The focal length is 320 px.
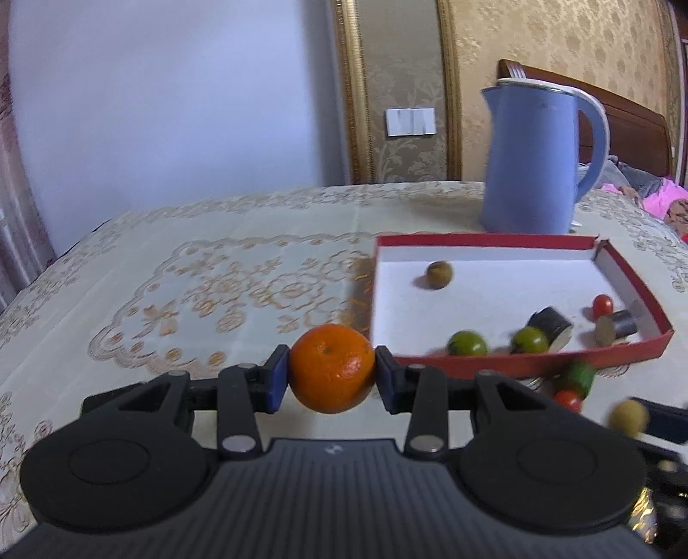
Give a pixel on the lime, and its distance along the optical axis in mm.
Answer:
(576, 378), 176 mm

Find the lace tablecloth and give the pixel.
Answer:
(193, 292)

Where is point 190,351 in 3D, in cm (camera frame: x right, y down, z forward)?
(-14.0, 7.7, 28.6)

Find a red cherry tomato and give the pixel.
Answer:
(567, 400)

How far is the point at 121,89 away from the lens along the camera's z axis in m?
0.769

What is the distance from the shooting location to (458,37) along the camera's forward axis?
2.783 feet

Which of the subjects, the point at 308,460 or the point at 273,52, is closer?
the point at 308,460

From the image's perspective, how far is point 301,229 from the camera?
19.65 inches

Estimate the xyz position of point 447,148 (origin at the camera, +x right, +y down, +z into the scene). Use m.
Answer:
(0.397, -0.432, 1.006)

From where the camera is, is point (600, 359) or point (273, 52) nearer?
point (600, 359)

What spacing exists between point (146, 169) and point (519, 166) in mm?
1078

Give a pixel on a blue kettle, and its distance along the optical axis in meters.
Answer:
[537, 159], 0.342 meters

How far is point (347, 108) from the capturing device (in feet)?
2.888

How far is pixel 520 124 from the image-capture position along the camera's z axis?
1.101ft

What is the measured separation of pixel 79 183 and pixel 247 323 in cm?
109.0

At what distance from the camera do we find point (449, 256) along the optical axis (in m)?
0.367

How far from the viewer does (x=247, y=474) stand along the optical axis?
0.171ft

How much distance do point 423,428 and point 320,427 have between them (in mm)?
163

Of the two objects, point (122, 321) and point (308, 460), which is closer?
point (308, 460)

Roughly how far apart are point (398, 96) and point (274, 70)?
0.406m

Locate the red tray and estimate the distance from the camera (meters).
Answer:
(516, 365), 0.205 meters

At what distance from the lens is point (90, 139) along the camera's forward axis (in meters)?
0.816
